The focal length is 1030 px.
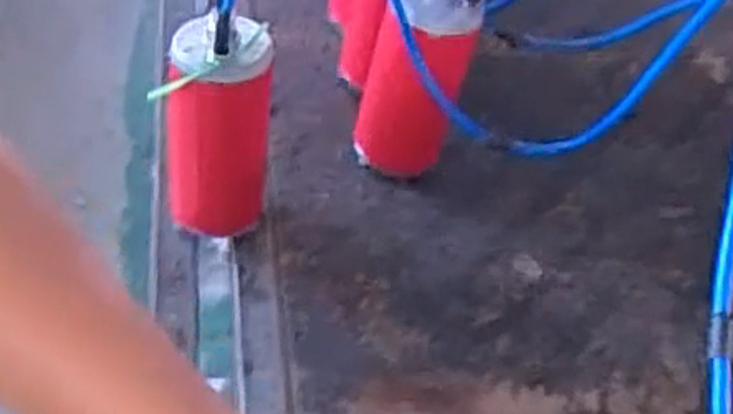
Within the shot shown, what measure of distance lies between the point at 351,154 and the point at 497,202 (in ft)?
0.428

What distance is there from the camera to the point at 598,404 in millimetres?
780

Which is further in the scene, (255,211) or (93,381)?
(255,211)

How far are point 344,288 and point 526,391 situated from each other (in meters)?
0.151

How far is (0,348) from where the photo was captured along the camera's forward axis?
0.370 metres

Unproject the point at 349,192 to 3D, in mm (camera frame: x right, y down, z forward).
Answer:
(-15, -12, 883)

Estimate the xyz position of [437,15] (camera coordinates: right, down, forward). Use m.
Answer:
(0.054, -0.147, 0.795)

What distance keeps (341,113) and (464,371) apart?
0.961ft

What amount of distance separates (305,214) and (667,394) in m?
0.301

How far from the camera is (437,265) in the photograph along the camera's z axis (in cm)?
84.7

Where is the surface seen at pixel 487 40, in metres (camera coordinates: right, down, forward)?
(0.119, -0.166, 1.039)

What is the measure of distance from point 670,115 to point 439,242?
0.954ft

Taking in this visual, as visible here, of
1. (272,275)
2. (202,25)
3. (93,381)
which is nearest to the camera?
(93,381)

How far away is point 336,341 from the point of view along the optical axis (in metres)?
0.778

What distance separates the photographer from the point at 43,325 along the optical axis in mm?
368

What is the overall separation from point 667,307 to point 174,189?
39.4cm

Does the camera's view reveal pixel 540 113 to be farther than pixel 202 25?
Yes

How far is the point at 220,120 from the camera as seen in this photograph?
73.2cm

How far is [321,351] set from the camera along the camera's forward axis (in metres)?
0.768

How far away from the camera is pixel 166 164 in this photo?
2.493ft

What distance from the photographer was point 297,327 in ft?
2.557

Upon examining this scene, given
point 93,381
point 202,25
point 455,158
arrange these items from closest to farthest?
point 93,381 < point 202,25 < point 455,158
